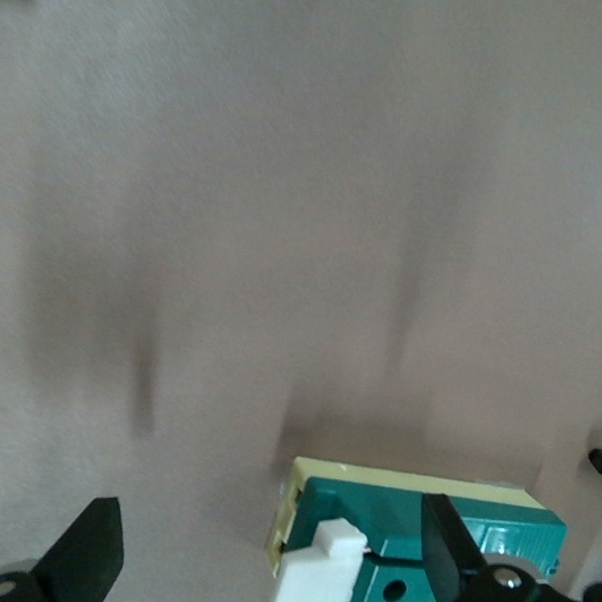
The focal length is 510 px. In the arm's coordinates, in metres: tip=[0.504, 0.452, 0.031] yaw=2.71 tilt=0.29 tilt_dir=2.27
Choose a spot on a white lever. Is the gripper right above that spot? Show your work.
White lever: at (322, 577)
Where the gripper would land: (253, 455)
Gap right in the image ≈ 0.014 m
Gap up in the image ≈ -0.022 m
Image right, in the arm's axes = (cos(yaw), sin(yaw)) = (cos(2.71), sin(2.71)) = (-0.908, 0.418)
Image up, in the arm's axes = (-sin(yaw), cos(yaw)) = (-0.418, -0.908)
Move = gap right * image right + gap up * image up = 0.014 * (-0.908, 0.418) + (-0.022) * (-0.418, -0.908) = (-0.004, 0.026) m
Target = tip + move = (0.504, 0.452) + (-0.004, 0.026) = (0.500, 0.478) m
Length of the move = sqrt((-0.004)^2 + 0.026^2) = 0.026 m
Lined up (within 0.02 m)? 0.026 >= 0.02, so no
